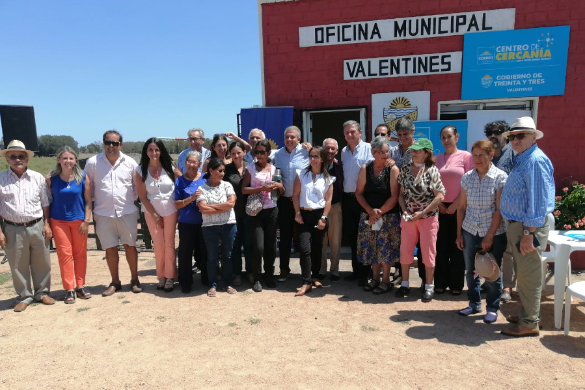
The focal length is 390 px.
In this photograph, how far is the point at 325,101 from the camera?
6.85 metres

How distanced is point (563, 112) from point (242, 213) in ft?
17.2

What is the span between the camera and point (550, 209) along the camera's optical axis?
127 inches

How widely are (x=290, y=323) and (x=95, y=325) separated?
1962 mm

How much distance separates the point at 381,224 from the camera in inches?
173

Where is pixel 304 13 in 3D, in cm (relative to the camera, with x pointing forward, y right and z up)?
(672, 22, 315)

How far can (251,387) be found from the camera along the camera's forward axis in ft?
9.09

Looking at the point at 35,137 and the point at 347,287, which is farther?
the point at 35,137

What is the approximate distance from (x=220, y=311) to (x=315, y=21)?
16.7 ft

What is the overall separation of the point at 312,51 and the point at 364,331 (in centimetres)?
494

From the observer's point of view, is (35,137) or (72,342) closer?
(72,342)

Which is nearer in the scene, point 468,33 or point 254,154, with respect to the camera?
point 254,154

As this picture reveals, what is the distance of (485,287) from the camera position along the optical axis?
457cm

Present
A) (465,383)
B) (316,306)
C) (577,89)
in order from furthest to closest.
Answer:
(577,89), (316,306), (465,383)

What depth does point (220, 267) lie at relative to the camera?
5.54 m

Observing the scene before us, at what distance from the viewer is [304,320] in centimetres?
390

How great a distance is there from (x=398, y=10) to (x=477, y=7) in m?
1.20

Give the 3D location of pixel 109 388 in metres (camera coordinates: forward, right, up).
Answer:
(2.83, -1.33, -1.41)

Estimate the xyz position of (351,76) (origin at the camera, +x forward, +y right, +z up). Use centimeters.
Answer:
(668, 101, 204)

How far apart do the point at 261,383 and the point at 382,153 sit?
259cm

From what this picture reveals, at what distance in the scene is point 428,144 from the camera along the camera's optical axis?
403 cm

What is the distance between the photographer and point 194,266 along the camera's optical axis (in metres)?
5.76

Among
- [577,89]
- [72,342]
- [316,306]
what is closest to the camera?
[72,342]
